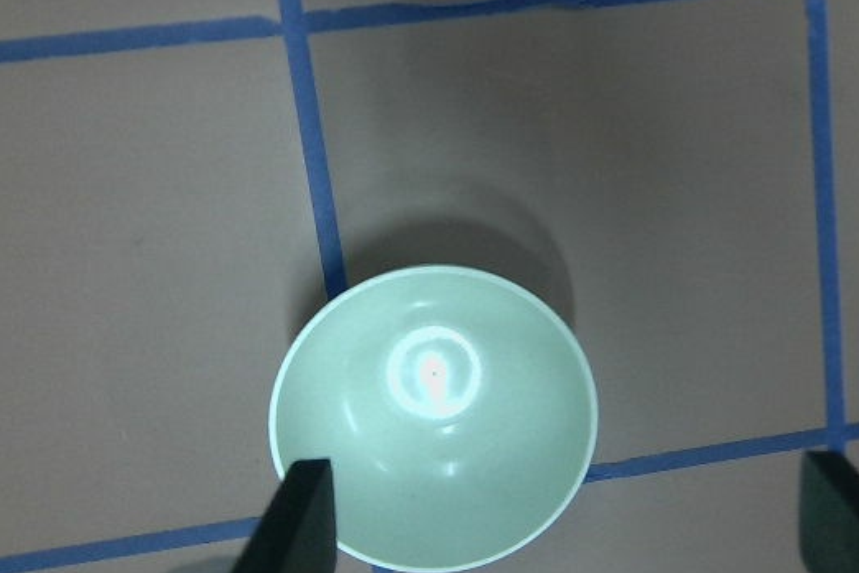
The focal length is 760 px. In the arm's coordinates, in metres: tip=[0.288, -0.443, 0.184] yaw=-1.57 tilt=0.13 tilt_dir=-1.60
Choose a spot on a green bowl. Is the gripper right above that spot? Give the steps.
Green bowl: pixel (441, 387)
Going straight down, the gripper lands at: (484, 288)
Gap right in the picture ≈ -0.019 m
Gap up in the picture ≈ -0.053 m
Picture right, in the arm's axes = (cos(yaw), sin(yaw)) = (cos(-1.57), sin(-1.57)) = (0.001, -1.000)
Picture up, in the arm's axes = (-sin(yaw), cos(yaw)) = (1.000, 0.001)
Move = gap right · picture right + gap up · picture up = -0.019 · (0.001, -1.000) + (-0.053) · (1.000, 0.001) = (-0.053, 0.019) m
Target = tip + move = (0.288, -0.443) + (-0.053, 0.019) = (0.235, -0.424) m
Distance to move = √((-0.053)² + 0.019²) = 0.056 m
Lined up (within 0.02 m)? 0.056 ≥ 0.02, so no
